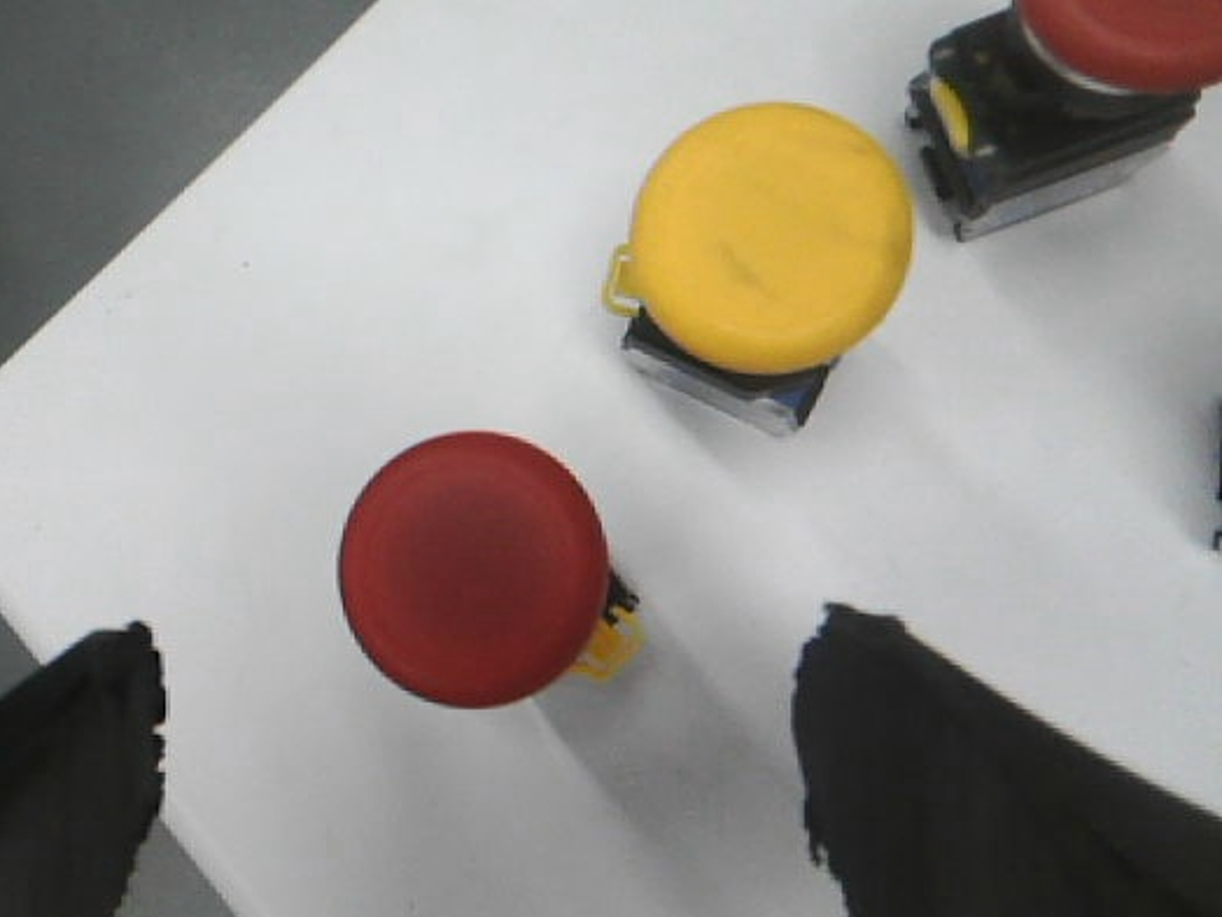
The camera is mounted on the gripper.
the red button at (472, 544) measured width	4 cm.
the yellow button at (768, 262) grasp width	4 cm.
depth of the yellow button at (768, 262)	16 cm.
